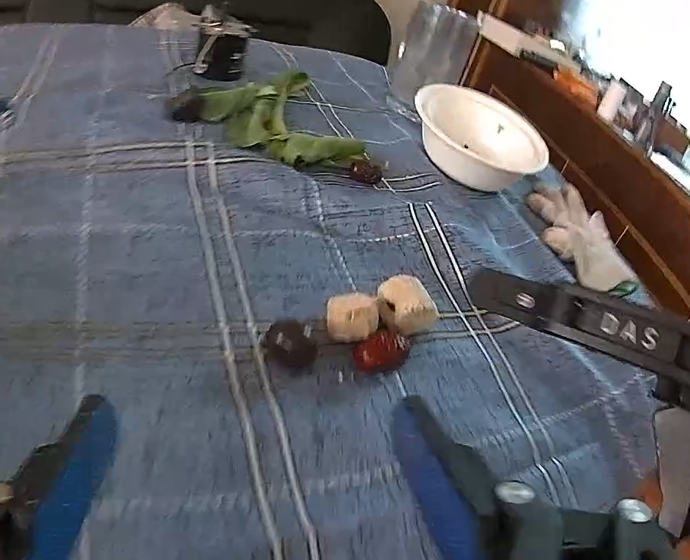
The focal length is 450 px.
> Say the depth of the spot at (554, 106). Use mm. Tell me briefly.
It's roughly 844 mm from the lens.
> What's the distance to the spot at (116, 378) from the camera position? Use mm. Tell me briefly.
Its depth is about 174 mm.
> Hey, which is nearer the camera, the spot at (431, 133) or the spot at (288, 376)? Tell me briefly.
the spot at (288, 376)
> What distance is there between the spot at (554, 106) and the spot at (160, 299)? Use mm. Tell me briefly.
They're about 919 mm apart.
> Checking: how far is the spot at (431, 133) from the spot at (288, 376)? Use mm. Tell me briefly.
Around 299 mm, point to point.
> whats closer to the camera the spot at (633, 375) or the spot at (160, 299)
Tell me briefly.
The spot at (160, 299) is the nearer one.
> Between the spot at (116, 378) and the spot at (41, 60), what's the distance? Use mm. Tell me briefly.
Approximately 420 mm.
